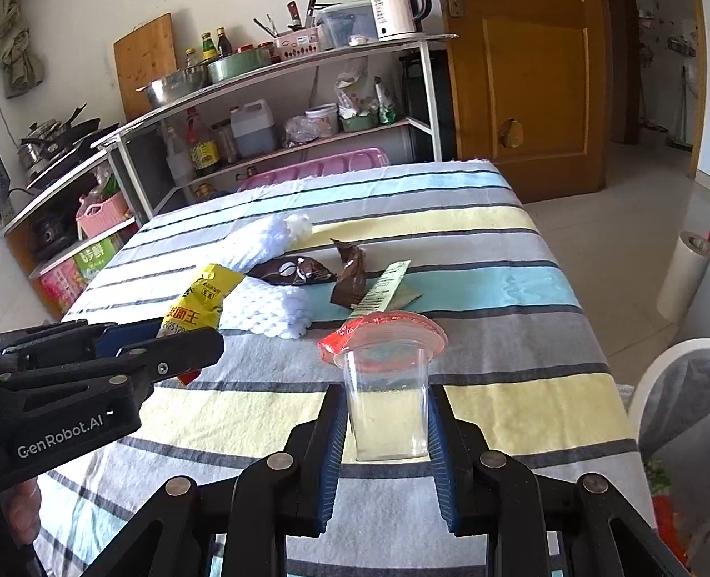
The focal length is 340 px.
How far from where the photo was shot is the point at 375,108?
3.947ft

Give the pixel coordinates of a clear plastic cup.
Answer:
[388, 405]

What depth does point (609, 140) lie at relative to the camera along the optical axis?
3.953ft

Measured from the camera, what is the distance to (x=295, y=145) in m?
1.238

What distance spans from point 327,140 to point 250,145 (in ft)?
0.997

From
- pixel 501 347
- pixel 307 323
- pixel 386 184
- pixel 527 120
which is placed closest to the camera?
pixel 501 347

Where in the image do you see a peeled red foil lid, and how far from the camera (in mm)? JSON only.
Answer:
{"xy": [384, 333], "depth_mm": 105}

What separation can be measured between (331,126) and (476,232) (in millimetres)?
1131

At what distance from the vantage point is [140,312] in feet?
1.013

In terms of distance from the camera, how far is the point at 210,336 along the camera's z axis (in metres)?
0.151

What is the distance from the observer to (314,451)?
0.263ft

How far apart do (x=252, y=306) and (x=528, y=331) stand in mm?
181

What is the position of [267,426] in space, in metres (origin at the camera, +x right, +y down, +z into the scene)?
(-0.051, 0.077, 0.179)

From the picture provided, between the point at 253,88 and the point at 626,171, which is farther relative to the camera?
the point at 626,171

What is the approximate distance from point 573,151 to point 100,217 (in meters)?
1.895

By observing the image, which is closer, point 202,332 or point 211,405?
point 202,332

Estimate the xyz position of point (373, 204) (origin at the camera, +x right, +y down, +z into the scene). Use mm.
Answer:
(20, -94, 373)

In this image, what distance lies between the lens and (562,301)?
203 mm

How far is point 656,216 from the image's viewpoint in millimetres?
1111
